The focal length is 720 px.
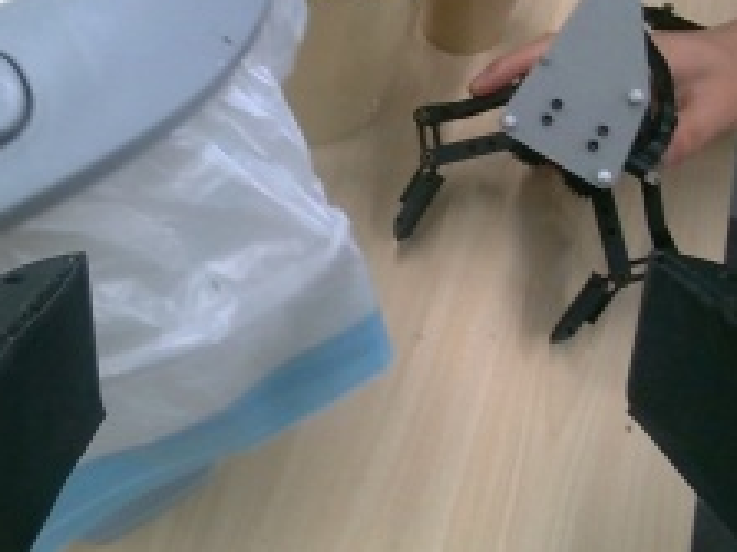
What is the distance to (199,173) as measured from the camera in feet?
0.46

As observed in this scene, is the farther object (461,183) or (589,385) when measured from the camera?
(461,183)

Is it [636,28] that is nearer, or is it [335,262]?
[335,262]

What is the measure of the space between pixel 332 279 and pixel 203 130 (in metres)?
0.04

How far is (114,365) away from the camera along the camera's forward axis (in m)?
0.14

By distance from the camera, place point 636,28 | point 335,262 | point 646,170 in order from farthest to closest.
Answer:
point 646,170 > point 636,28 > point 335,262

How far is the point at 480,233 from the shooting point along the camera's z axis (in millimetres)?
417

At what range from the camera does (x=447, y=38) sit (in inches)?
18.42

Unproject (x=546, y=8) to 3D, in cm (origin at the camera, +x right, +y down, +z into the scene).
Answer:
(12.3, -18.8, 50.9)

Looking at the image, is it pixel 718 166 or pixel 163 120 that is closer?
pixel 163 120

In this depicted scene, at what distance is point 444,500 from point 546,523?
0.05 meters

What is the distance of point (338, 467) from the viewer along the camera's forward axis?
346mm

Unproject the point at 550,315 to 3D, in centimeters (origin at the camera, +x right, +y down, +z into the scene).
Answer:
(9.6, 2.1, 40.0)

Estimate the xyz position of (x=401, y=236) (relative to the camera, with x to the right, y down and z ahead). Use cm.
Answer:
(1.7, -2.2, 39.7)

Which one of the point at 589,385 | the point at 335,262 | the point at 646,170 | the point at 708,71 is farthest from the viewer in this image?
the point at 589,385

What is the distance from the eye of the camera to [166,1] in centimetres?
13.6

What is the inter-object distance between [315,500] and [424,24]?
0.31 metres

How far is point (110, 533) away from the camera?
30.4 cm

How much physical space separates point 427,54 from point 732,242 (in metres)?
0.24

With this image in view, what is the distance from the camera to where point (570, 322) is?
373mm

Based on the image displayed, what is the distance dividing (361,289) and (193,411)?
4.8 cm

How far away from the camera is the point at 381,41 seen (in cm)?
36.6

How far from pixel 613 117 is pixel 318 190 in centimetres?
19.0
